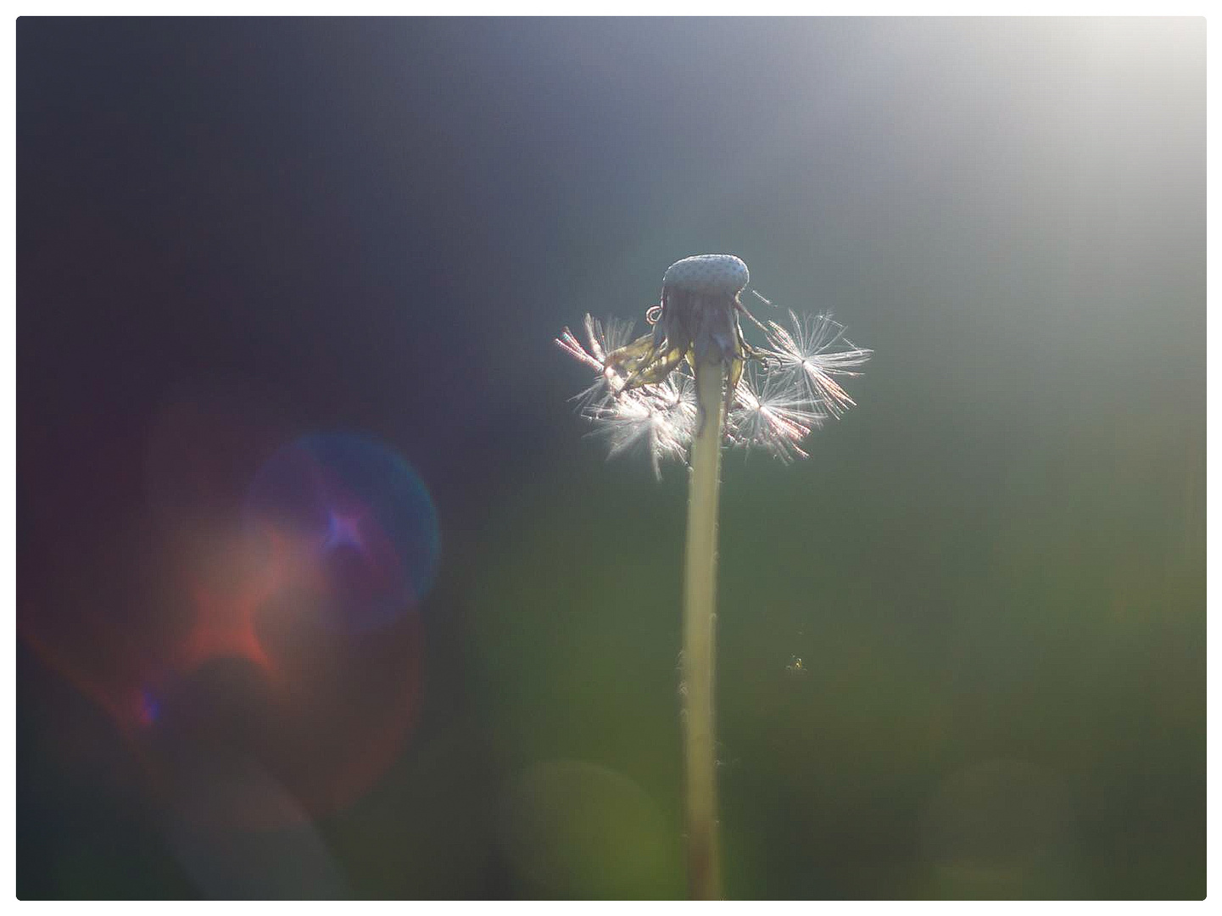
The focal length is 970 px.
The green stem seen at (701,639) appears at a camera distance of twelve centimetres.
